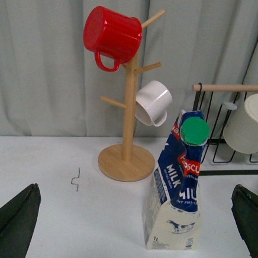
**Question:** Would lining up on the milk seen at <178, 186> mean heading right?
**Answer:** Yes.

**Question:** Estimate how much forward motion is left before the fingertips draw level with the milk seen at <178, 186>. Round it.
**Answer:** Approx. 13cm.

